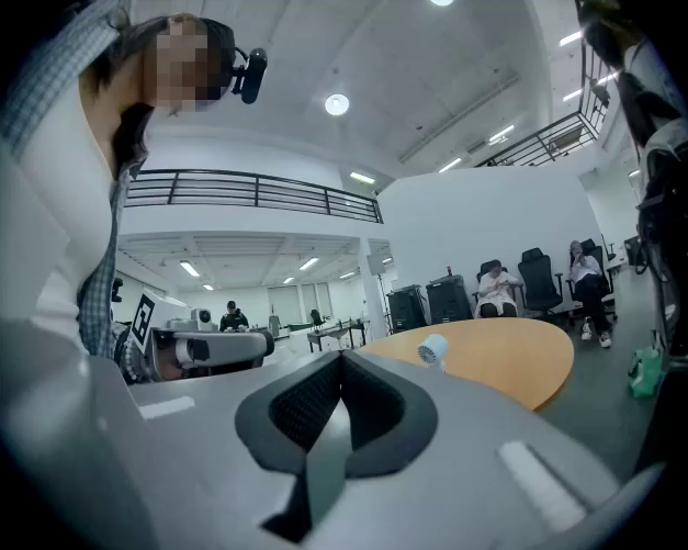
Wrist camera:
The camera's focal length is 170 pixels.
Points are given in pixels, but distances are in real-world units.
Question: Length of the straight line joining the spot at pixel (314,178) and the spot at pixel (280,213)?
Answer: About 146 centimetres apart.

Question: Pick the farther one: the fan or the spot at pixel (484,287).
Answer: The spot at pixel (484,287) is deeper.

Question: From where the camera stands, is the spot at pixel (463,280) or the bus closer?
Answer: No bus in view, so I can't say.

